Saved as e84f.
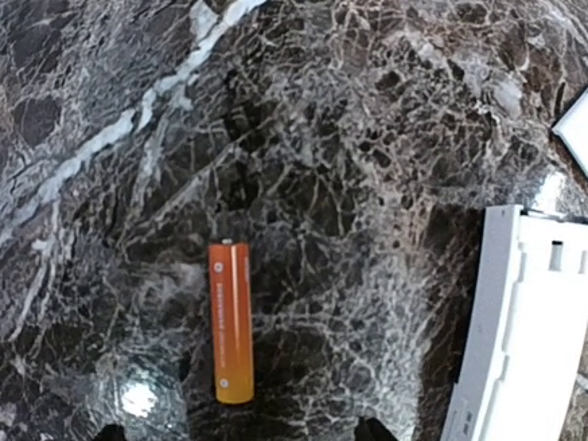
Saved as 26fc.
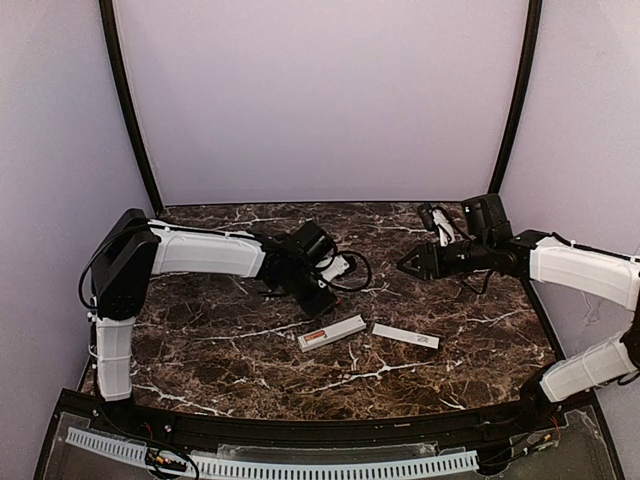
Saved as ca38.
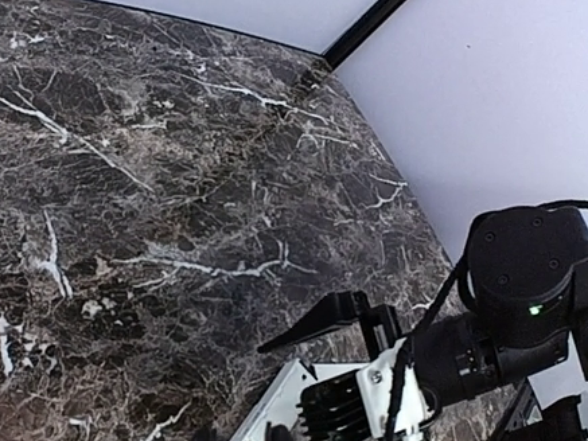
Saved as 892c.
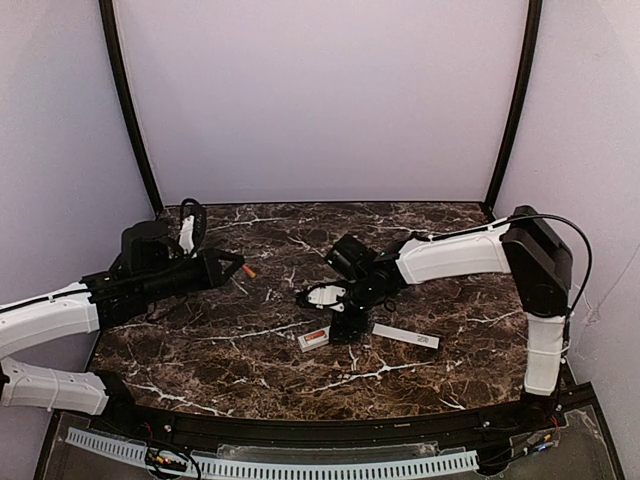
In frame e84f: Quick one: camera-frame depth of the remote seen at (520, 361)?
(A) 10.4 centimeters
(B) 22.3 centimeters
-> A
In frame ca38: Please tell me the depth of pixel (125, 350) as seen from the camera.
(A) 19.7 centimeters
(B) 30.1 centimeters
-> B
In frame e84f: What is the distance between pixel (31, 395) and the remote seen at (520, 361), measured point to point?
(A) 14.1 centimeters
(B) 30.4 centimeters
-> A
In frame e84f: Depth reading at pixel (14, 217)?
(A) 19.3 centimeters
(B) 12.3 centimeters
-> B
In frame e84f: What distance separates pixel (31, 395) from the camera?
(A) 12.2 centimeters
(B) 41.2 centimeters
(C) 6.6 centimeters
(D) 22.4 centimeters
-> A
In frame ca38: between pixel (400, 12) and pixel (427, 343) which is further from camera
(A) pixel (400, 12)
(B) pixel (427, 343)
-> A
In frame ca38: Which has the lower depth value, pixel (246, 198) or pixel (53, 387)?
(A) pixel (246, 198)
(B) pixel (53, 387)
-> B
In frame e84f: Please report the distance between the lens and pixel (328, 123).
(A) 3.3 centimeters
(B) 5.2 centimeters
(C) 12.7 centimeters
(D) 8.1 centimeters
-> C
